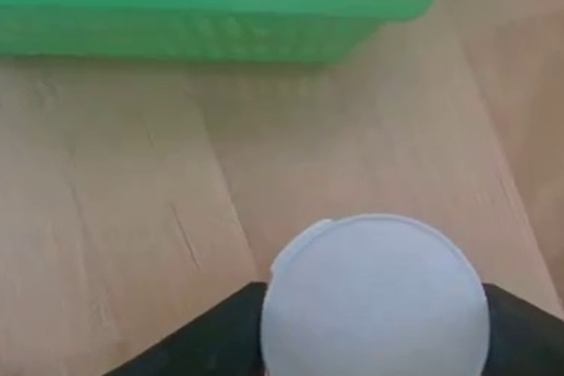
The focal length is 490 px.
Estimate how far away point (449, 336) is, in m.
0.092
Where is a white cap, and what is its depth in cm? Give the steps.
Location: (375, 321)
Endpoints: (261, 331), (488, 331)
Apparent size = 488 - 261 = 227 px
Real size ≈ 4.3 cm
Distance from the camera = focal length × real size / apparent size = 490 × 4.3 / 227 = 9.3 cm
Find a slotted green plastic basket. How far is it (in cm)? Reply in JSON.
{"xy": [182, 11], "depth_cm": 10.6}
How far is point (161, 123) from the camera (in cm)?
15.6
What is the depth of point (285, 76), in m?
0.161
